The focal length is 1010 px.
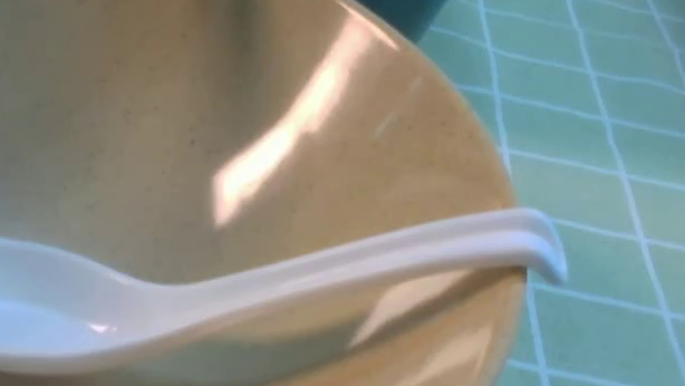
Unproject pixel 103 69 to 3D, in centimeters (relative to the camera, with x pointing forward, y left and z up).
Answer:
(26.2, 6.2, 3.2)

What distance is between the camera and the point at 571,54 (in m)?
0.44

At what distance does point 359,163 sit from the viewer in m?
0.24

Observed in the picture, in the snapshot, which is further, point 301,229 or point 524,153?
point 524,153

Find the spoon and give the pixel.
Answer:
[171,304]

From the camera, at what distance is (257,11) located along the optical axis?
0.26 m

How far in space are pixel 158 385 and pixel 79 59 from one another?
87mm

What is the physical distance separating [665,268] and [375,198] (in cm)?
13.8

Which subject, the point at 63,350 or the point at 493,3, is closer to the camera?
the point at 63,350

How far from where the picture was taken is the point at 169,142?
0.26 metres

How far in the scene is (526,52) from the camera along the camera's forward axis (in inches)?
17.27

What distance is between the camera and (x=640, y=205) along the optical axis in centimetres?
35.6

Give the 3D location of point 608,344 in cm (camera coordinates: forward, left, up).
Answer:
(30.0, -7.8, -4.5)

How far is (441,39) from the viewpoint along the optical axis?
428mm

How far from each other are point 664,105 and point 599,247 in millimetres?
101

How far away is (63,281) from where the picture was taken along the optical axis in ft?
0.78

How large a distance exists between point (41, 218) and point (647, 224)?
0.659ft

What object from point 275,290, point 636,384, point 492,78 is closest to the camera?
point 275,290
